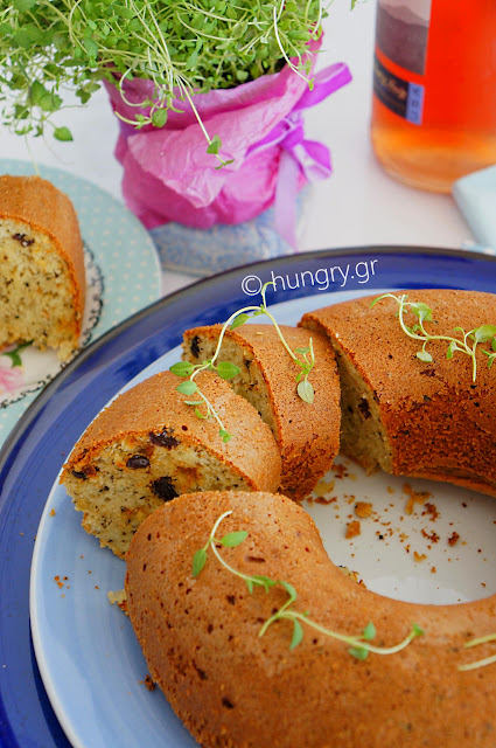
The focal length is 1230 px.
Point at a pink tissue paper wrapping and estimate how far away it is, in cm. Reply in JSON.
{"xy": [244, 140], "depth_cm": 57.8}
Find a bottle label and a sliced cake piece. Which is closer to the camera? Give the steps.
Bottle label: pixel (398, 94), depth ≈ 63.2 cm
Sliced cake piece: pixel (163, 454), depth ≈ 48.3 cm
Depths: 48.3 < 63.2
Closer: sliced cake piece
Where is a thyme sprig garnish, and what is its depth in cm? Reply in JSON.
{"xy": [286, 608], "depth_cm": 44.1}
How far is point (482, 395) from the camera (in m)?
0.512
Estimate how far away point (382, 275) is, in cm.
59.4
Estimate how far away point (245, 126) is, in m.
0.575
